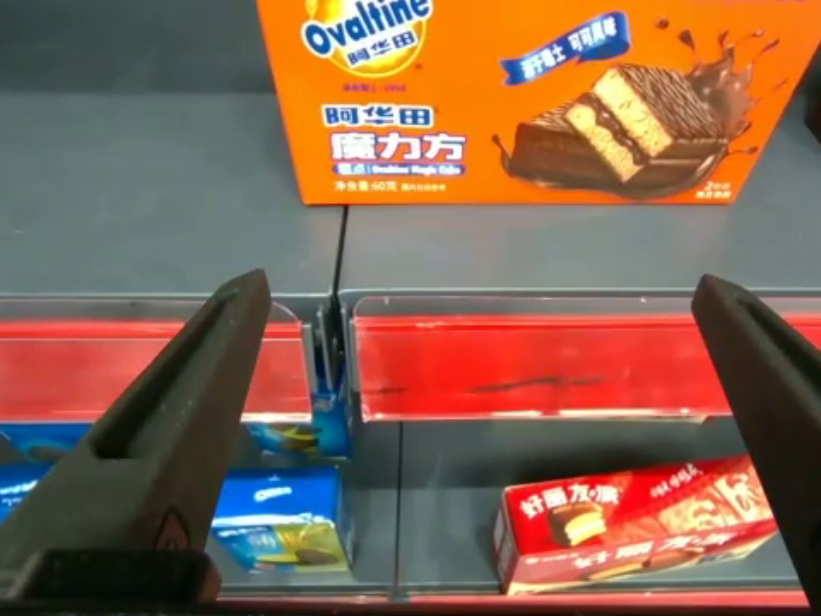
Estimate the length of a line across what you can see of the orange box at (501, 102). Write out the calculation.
True span ≈ 16.7 cm
Opposite edges: (281, 102), (785, 102)
Span in pixels = 785 − 281 = 504 px
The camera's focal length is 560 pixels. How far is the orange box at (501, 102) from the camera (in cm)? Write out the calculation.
Distance = focal length × true span ÷ span in pixels = 560 × 16.7 ÷ 504 = 18.6 cm
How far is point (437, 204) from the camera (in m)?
0.217
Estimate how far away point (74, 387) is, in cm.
20.6
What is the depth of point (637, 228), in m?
0.210
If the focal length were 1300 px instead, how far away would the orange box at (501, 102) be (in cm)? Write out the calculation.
Distance = focal length × true span ÷ span in pixels = 1300 × 16.7 ÷ 504 = 43.1 cm
